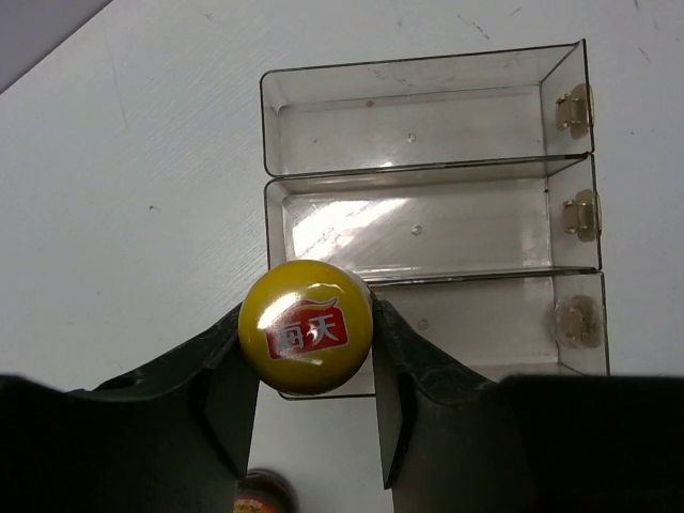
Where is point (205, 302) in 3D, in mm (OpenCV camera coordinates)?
(-109, 36, 358)

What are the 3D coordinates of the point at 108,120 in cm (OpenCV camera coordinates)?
(-19.7, -12.3, 36.3)

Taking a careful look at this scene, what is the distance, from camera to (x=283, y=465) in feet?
0.255

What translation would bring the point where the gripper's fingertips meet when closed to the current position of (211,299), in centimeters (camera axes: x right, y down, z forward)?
(-9.9, 1.7, 20.8)

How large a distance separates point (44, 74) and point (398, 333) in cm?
42.0

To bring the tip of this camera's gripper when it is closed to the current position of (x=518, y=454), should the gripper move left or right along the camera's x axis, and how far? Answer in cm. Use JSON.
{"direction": "right", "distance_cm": 1.9}

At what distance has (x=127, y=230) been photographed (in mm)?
362

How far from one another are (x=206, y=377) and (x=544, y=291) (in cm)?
32.9

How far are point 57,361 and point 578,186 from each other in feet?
1.461

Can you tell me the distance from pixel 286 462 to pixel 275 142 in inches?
12.09

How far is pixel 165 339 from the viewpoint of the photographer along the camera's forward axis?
0.359 m

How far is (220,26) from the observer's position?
14.12 inches

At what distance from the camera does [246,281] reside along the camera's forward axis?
0.356 meters

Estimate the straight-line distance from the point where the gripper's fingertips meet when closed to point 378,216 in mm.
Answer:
211

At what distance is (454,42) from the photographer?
34.8 centimetres

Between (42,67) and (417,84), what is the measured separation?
0.327 m

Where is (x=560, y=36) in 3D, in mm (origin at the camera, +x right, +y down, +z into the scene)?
(187, -185, 343)

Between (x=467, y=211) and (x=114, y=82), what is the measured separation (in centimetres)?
32.3

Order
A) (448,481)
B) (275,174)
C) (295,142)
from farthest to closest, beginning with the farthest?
1. (295,142)
2. (275,174)
3. (448,481)

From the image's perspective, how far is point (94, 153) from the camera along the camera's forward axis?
364mm

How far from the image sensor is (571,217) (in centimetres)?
30.8

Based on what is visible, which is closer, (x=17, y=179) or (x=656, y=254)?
(x=656, y=254)

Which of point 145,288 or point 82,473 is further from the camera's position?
point 145,288

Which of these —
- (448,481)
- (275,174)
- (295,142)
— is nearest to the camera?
(448,481)

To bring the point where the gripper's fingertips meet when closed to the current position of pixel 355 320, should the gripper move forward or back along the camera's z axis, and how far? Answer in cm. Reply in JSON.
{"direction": "back", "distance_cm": 3.9}

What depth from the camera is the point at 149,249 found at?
14.20 inches

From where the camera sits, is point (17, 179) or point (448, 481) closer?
point (448, 481)
